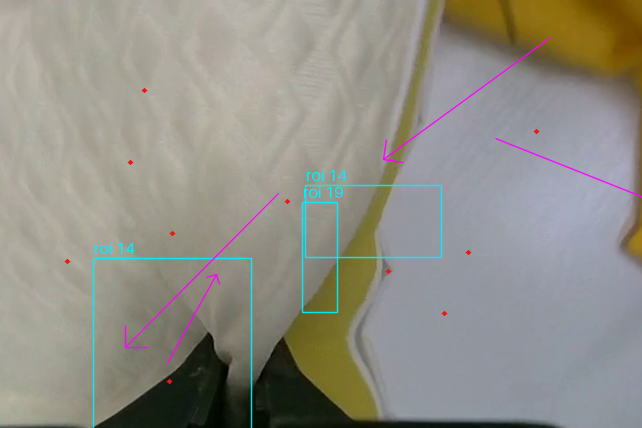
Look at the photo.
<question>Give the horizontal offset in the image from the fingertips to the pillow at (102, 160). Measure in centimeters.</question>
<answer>left: 6.1 centimetres</answer>
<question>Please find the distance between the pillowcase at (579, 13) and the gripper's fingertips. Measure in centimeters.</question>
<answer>19.3 centimetres</answer>
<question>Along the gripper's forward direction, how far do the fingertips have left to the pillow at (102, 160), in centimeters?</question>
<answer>9.2 centimetres</answer>
